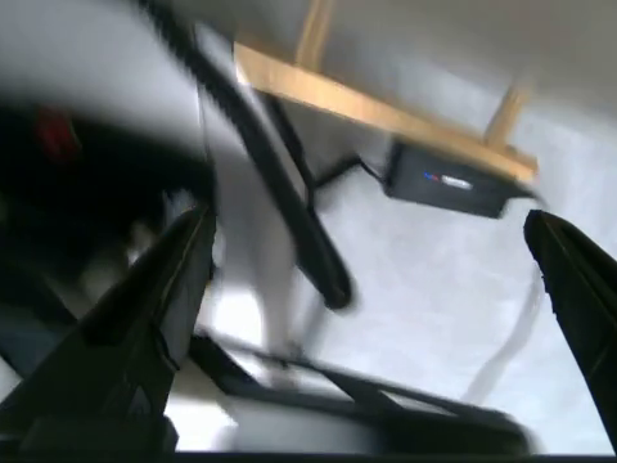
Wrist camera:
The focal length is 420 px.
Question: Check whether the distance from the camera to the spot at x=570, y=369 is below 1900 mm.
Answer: yep

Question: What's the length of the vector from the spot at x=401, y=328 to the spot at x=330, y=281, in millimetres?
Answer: 433 mm

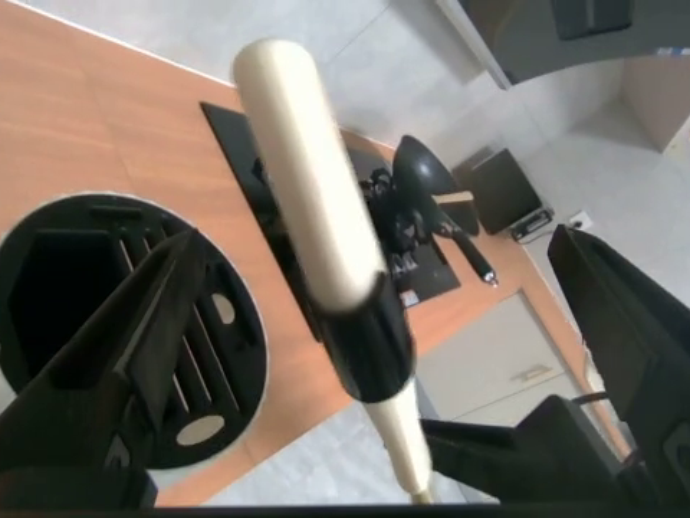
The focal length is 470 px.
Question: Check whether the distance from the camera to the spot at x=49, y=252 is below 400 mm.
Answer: yep

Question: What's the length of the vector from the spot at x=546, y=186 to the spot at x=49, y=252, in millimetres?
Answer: 2134 mm

